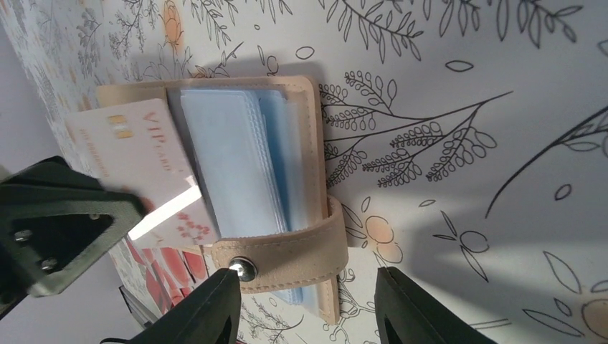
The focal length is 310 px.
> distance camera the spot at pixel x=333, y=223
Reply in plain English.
The spot at pixel x=333, y=223 appears at a camera distance of 0.098m.
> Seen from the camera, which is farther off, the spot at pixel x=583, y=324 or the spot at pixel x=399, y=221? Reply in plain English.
Between the spot at pixel x=399, y=221 and the spot at pixel x=583, y=324, the one that lies farther from the camera is the spot at pixel x=399, y=221.
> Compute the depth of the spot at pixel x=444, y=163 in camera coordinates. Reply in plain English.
Seen from the camera, the spot at pixel x=444, y=163 lies at a depth of 0.078m.
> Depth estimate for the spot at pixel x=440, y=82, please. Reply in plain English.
Relative to the camera, the spot at pixel x=440, y=82 sits at a depth of 0.072m.
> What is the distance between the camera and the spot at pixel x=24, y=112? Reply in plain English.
Measured from the camera, the spot at pixel x=24, y=112 is 0.622m away.
